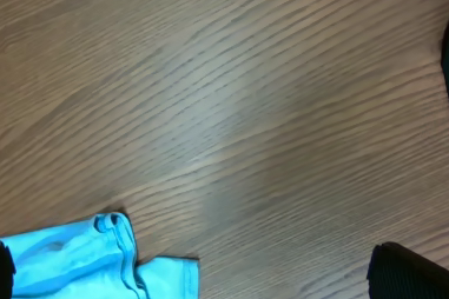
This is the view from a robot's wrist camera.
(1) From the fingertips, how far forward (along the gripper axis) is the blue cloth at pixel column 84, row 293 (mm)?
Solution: Around 222 mm.
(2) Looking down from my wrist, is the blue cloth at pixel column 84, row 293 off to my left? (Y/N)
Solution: Y.
